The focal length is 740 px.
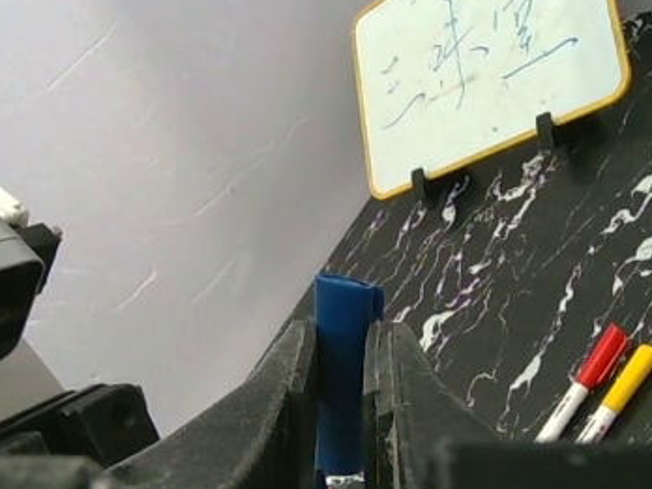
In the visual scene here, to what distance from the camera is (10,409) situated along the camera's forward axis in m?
0.221

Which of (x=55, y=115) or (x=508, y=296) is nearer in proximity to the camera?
(x=508, y=296)

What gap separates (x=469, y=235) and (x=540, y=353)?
17.7cm

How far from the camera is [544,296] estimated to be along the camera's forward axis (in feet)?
1.651

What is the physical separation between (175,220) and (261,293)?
0.124m

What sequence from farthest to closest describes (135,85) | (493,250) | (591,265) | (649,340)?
(135,85) > (493,250) > (591,265) > (649,340)

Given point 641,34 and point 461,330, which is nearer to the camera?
point 461,330

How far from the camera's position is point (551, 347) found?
46.8cm

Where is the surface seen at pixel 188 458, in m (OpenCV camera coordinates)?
(-0.014, 0.022, 0.078)

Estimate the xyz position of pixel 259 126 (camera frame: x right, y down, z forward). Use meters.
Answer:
(-0.071, -0.129, 0.816)

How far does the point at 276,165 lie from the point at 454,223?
24.5 centimetres

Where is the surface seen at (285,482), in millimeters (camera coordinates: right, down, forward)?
(-4, 24, 75)

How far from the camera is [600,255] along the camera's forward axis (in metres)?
0.485

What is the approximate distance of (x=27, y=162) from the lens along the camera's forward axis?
0.727 m

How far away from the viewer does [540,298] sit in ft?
1.658

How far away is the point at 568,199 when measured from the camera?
0.552 meters

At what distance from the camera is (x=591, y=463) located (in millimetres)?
34

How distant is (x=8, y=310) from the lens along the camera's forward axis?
210 millimetres

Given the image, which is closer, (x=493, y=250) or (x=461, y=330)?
(x=461, y=330)

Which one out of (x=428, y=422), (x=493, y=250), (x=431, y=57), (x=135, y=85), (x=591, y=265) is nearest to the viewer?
(x=428, y=422)

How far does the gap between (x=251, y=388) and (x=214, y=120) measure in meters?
0.717

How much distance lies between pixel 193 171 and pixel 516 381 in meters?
0.444

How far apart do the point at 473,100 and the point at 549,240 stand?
176 mm
